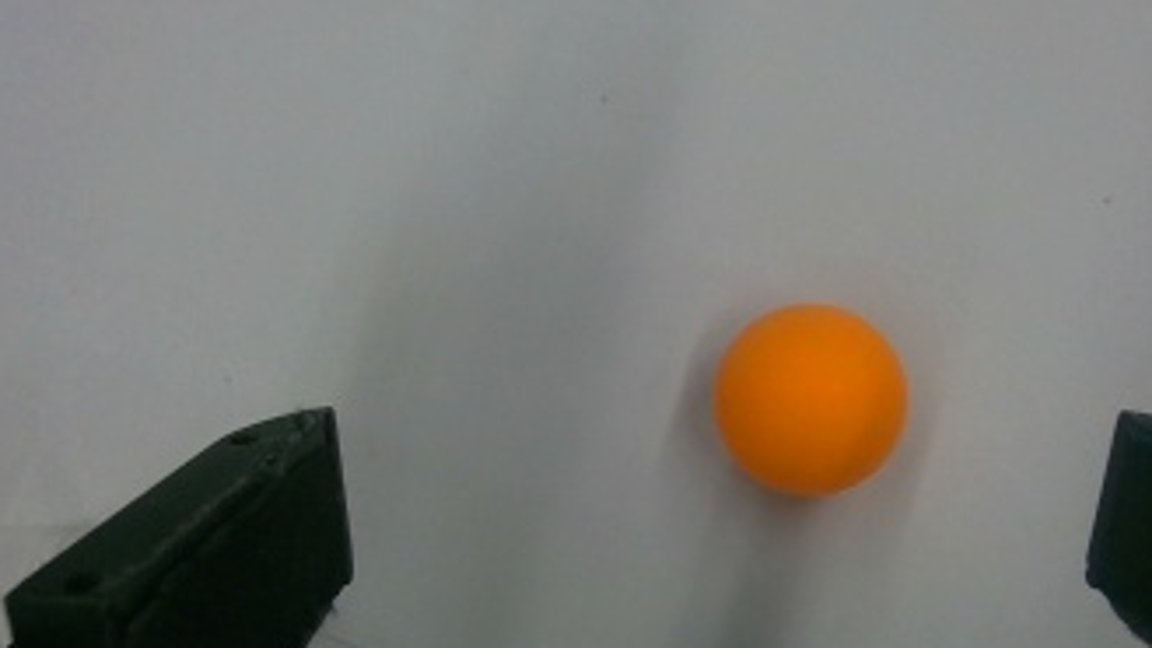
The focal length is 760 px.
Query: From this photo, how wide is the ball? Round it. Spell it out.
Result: Four centimetres.
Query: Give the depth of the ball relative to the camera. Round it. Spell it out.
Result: Fifteen centimetres.
